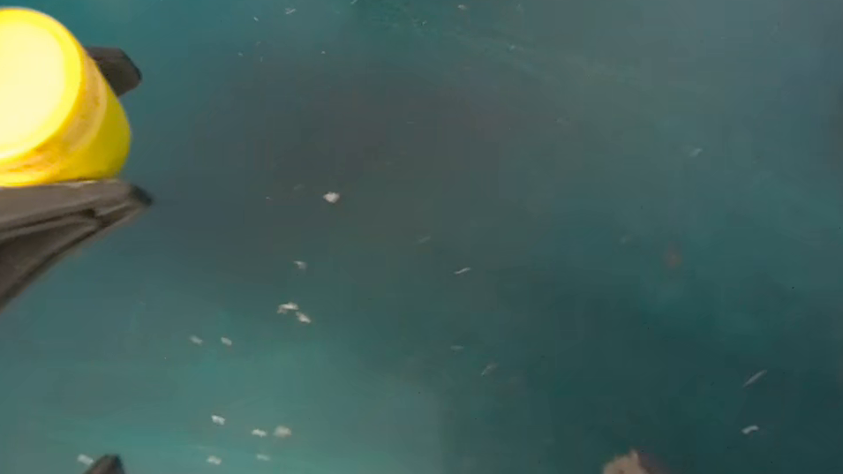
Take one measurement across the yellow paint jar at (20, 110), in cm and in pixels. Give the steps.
True size ≈ 3.4 cm
Opposite edges: (11, 8), (27, 184)
Apparent size = √((27 - 11)² + (184 - 8)²) = 177 px
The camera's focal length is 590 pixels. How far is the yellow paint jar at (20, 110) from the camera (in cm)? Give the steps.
Distance = focal length · true size / apparent size = 590 · 3.4 / 177 = 11.3 cm
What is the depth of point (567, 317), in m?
0.266
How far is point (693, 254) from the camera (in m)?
0.265
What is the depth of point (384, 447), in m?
0.259
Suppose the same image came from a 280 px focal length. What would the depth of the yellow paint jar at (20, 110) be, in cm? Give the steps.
Distance = focal length · true size / apparent size = 280 · 3.4 / 177 = 5.4 cm
